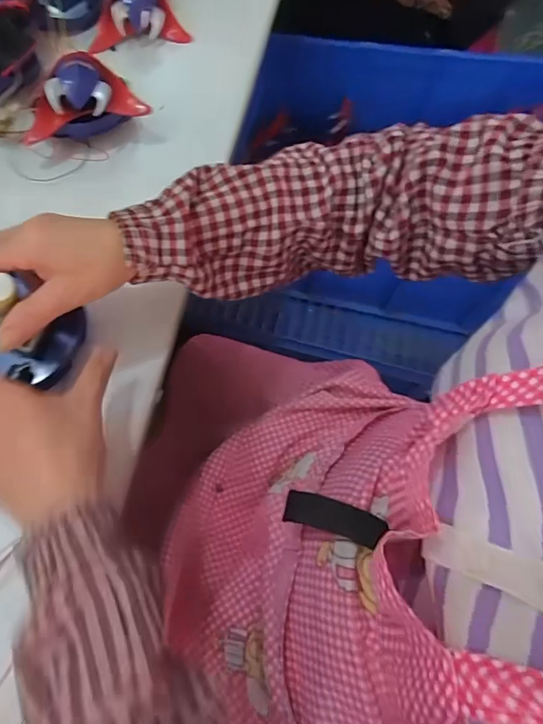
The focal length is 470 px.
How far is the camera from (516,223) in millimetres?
302

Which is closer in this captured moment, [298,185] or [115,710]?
[115,710]

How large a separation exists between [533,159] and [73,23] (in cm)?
55.6

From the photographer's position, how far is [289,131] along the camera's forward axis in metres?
0.854

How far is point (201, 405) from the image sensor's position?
0.746 metres

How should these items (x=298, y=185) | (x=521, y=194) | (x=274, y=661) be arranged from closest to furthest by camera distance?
(x=521, y=194), (x=298, y=185), (x=274, y=661)

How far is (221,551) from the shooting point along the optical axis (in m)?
0.493

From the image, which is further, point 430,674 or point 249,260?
point 249,260

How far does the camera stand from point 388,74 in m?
0.819

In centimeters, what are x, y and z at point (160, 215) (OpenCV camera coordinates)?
(-7.7, -10.2, 29.7)

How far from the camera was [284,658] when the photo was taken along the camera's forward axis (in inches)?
15.70

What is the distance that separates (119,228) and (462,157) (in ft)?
0.744

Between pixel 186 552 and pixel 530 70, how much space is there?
3.009 ft

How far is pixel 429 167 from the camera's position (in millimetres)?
322

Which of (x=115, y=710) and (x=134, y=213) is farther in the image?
(x=134, y=213)

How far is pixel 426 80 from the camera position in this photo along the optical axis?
833mm

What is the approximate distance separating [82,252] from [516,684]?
11.29 inches

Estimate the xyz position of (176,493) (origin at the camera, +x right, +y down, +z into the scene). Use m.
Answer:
(-0.153, 0.187, 0.717)

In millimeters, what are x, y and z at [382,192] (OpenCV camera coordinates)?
(73, -125, 342)

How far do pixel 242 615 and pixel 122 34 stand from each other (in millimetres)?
643

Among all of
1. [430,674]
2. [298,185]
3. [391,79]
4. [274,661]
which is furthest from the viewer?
[391,79]

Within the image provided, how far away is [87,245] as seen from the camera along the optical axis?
0.924 ft

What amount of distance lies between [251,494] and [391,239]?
0.307 m
